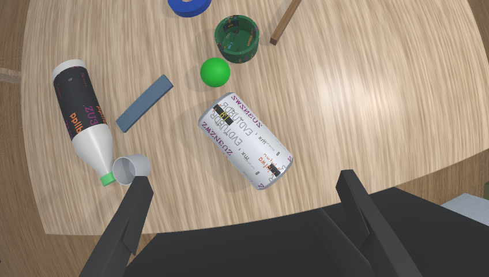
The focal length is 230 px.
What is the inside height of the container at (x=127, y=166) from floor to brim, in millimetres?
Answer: 47
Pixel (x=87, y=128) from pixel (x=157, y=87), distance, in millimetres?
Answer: 124
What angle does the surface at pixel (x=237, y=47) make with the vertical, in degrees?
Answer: 90
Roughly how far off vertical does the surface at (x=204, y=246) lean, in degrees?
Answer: 0
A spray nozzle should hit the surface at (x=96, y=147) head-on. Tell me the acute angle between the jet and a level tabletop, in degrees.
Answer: 45
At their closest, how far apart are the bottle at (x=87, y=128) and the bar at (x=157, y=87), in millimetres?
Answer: 15
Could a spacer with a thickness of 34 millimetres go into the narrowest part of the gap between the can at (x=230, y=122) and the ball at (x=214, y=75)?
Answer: no
